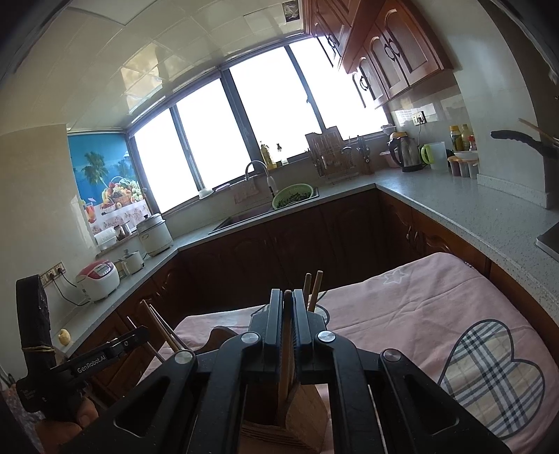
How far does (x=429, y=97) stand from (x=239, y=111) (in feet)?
5.049

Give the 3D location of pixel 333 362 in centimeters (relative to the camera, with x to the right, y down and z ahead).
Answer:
(1.7, 4.2, 6.4)

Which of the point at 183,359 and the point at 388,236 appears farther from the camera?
the point at 388,236

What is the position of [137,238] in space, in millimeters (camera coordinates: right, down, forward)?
(-1239, -6, 1517)

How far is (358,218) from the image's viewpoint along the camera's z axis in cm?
125.3

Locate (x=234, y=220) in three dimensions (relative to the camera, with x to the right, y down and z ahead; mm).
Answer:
(-388, -150, 1676)

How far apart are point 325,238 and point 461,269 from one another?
101.6cm

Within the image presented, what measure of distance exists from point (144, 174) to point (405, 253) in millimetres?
2432

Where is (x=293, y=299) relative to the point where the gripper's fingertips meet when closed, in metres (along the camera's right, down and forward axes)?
(0.004, -0.006, -0.023)

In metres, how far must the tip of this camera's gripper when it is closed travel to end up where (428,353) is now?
0.253

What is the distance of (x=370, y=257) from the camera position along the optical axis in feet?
4.374

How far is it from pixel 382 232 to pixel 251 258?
881mm

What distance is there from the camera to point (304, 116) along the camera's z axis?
1664mm

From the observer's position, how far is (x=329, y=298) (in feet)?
1.430

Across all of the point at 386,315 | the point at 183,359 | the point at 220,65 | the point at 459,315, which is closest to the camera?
the point at 183,359

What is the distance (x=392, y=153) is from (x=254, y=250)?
1.128 m

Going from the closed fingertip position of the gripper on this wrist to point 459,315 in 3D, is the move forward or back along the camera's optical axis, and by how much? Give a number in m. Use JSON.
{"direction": "forward", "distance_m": 0.111}

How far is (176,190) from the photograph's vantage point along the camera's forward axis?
1989 mm

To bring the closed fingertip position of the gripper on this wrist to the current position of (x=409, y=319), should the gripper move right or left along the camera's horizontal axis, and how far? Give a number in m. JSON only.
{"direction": "right", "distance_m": 0.205}

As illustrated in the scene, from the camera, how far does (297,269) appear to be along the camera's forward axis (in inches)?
56.61

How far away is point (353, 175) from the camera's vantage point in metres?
1.513

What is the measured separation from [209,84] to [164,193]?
4.000 feet

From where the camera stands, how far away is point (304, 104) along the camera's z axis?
162.3 cm

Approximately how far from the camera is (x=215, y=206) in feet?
6.212

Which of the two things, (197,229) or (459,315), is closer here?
(459,315)

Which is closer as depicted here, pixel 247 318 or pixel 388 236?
pixel 247 318

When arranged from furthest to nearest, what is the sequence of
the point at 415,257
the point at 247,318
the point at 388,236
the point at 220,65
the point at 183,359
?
the point at 220,65 → the point at 388,236 → the point at 415,257 → the point at 247,318 → the point at 183,359
